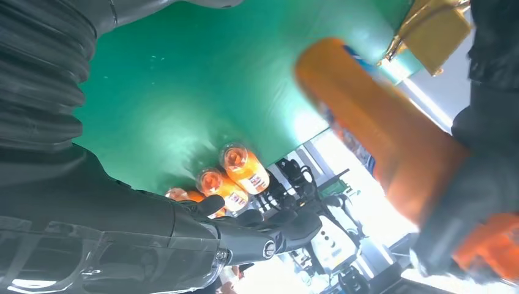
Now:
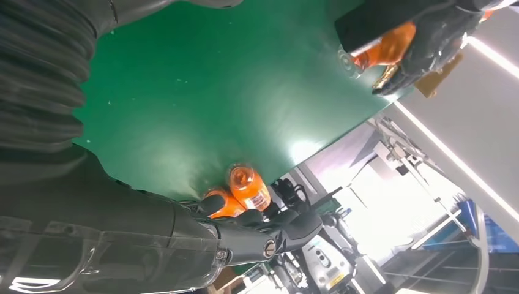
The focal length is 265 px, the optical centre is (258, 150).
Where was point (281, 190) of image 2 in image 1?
[287, 171]
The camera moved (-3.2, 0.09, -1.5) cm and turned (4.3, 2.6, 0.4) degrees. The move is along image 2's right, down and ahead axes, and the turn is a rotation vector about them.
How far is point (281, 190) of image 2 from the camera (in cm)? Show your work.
In image 1: (287, 171)
Lens distortion: small
Corrected for the turn = (287, 171) rotated by (-4.3, -2.6, -0.4) degrees = (275, 191)
Parallax in x = 275 - 281 = -6 px, too small to triangulate
Estimated depth ≈ 149.2 cm
